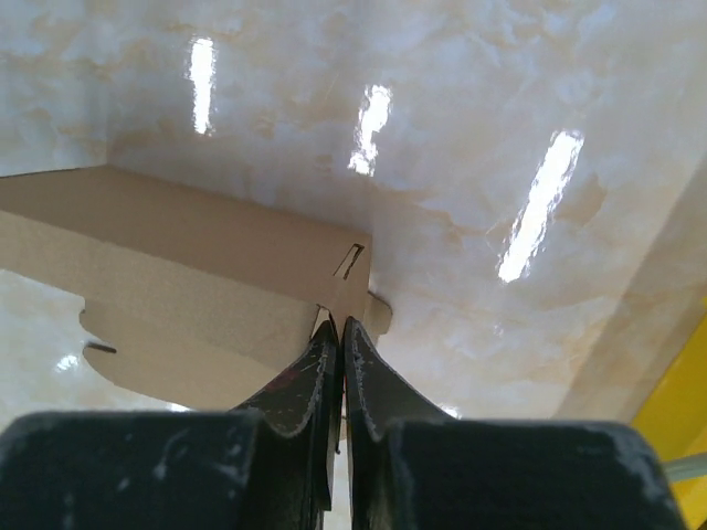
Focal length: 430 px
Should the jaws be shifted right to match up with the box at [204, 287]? no
